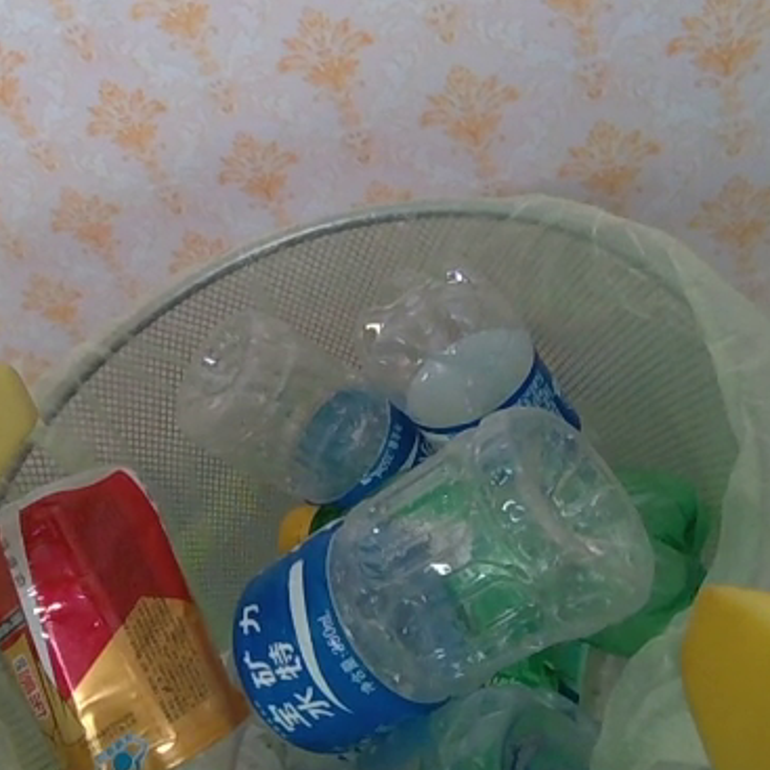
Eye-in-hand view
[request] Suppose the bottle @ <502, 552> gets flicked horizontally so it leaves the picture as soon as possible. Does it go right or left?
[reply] right
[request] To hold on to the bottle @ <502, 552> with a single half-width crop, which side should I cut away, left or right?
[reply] left
